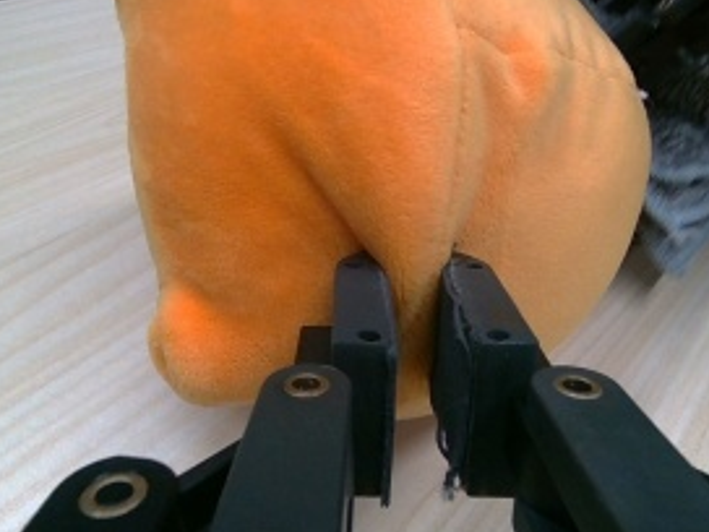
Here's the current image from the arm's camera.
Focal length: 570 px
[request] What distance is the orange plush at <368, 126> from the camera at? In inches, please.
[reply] 3.5 in.
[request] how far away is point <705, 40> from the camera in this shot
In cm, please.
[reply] 16.5 cm.
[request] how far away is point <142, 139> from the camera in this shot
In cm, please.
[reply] 10.0 cm.
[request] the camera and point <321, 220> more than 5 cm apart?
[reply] Yes.
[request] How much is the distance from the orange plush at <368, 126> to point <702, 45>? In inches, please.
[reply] 5.3 in.
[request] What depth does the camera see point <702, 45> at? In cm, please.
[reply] 16.6 cm.
